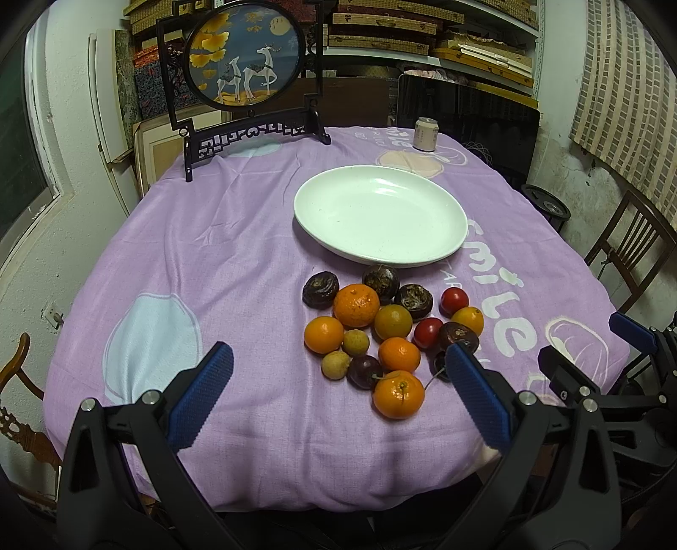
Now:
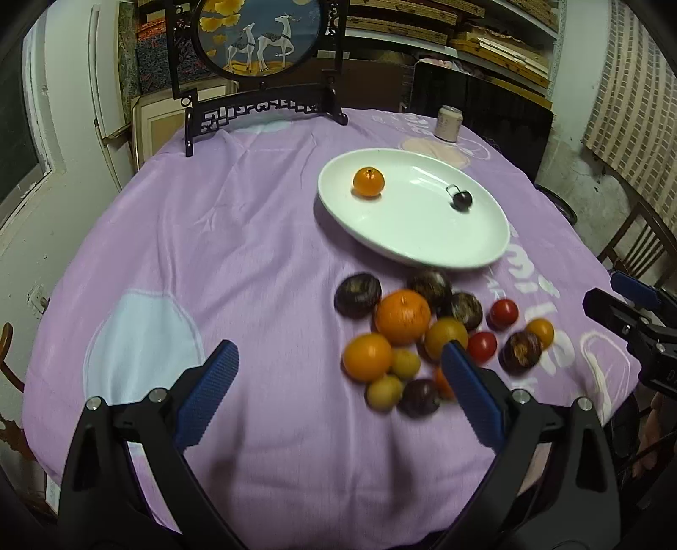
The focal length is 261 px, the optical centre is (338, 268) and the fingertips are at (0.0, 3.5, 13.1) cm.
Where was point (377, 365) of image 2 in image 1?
[329, 339]
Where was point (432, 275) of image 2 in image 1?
[381, 270]
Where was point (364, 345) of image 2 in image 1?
[319, 323]
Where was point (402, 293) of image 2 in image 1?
[353, 285]
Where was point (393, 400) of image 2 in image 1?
[340, 369]
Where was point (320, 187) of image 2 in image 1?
[295, 204]
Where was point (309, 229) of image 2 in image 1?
[287, 240]
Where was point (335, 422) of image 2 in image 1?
[297, 387]
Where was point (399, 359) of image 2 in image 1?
[348, 336]
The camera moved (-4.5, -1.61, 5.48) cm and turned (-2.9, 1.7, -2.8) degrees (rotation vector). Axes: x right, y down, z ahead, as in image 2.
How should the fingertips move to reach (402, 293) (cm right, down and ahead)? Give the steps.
Match in image 1: (353, 285)
Lens distortion: small
Corrected for the turn = (353, 285) rotated by (2.9, -1.7, 2.8) degrees = (345, 272)
Parallax in x = 345 - 402 = -57 px
Pixels from centre = 345 - 338 = 7 px
Depth = (focal length * move right - pixels from centre * move ahead) / parallax = (261 * (-4.5) - 7 * 5.48) / (-57) = (-1174.5 - 38.36) / (-57) = -1212.86 / (-57) = 21.3 cm
Right of the camera = (x - centre x) * depth / focal length = (402 - 338) * 21.3 / 261 = 5.2 cm
Down from the camera = (y - centre y) * depth / focal length = (293 - 268) * 21.3 / 261 = 2.0 cm
From the fingertips = (right, down, depth) - fingertips = (5.2, 2.0, 21.3) - (0.0, 3.5, 13.1) = (5.2, -1.5, 8.2) cm
Would the fingertips close on that exact spot? no
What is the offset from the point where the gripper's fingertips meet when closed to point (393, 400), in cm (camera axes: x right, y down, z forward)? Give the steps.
Match in image 1: (340, 369)
Lens distortion: too large to triangulate
Depth by eye ~ 15.9 cm
Right of the camera ~ 3.7 cm
Down from the camera ~ 9.0 cm
From the fingertips = (right, down, depth) - fingertips = (3.7, 9.0, 15.9) - (0.0, 3.5, 13.1) = (3.7, 5.5, 2.8) cm
Would the fingertips close on that exact spot? no
